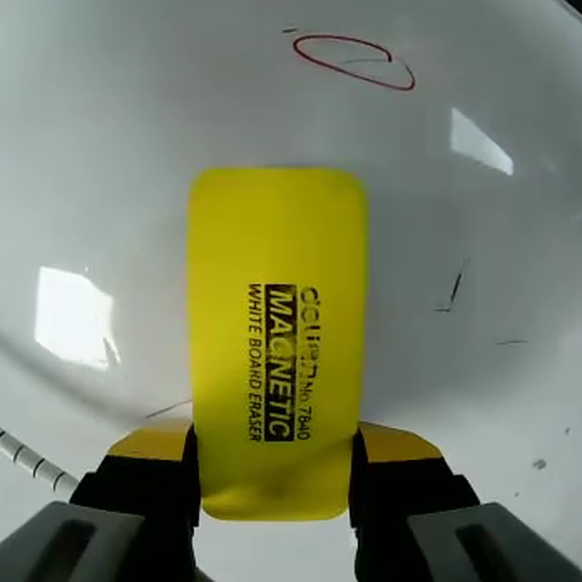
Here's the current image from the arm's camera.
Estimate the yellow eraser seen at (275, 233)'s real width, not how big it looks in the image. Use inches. 1.7 inches
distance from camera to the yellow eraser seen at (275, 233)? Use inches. 3.4 inches
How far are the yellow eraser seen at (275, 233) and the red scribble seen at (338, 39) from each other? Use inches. 4.1 inches
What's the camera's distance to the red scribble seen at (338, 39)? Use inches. 5.0 inches
